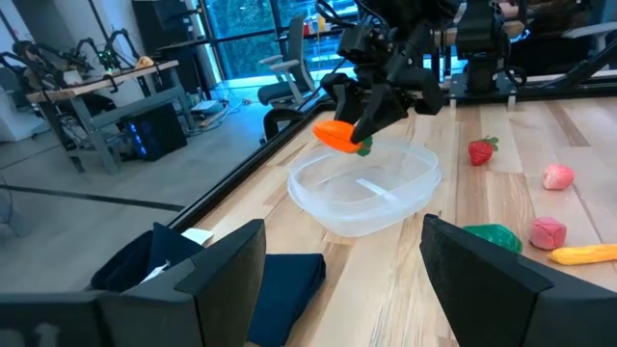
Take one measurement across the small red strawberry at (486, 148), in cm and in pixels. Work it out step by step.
Physical size ≈ 3.7 cm
Endpoints: (471, 155), (497, 145)
Apparent size = sqrt((497 - 471)^2 + (155 - 145)^2) = 28 px
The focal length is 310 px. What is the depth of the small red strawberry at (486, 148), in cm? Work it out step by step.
Distance from the camera = focal length * physical size / apparent size = 310 * 3.7 / 28 = 41.0 cm
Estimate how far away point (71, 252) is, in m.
1.93
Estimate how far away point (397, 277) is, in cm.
28.5
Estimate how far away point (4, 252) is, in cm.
207.0
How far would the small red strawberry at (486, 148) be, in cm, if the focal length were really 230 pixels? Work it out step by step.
Distance from the camera = focal length * physical size / apparent size = 230 * 3.7 / 28 = 30.4 cm
